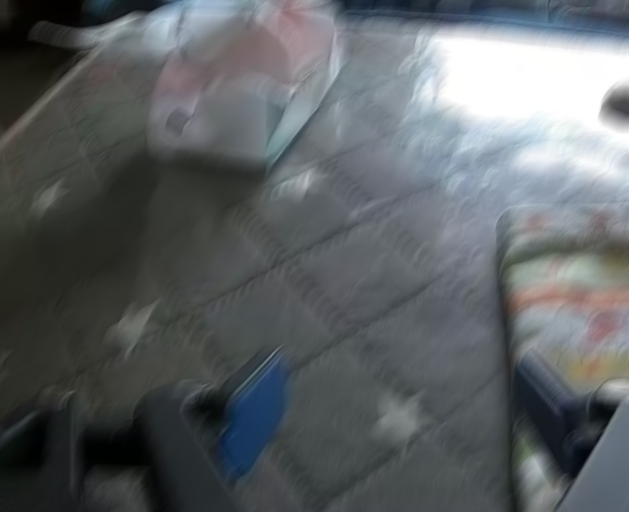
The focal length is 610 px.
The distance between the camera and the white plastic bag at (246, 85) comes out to 32 cm.
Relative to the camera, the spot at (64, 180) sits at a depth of 35 cm.
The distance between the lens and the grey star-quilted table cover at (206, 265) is 29 cm.
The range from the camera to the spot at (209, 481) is 8 cm.
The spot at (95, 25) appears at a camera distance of 111 cm.
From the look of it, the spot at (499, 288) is 26 cm from the camera.
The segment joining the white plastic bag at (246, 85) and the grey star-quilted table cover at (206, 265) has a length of 10 cm.
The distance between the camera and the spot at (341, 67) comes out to 40 cm.
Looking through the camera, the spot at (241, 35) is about 32 cm away.
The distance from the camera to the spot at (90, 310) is 28 cm.
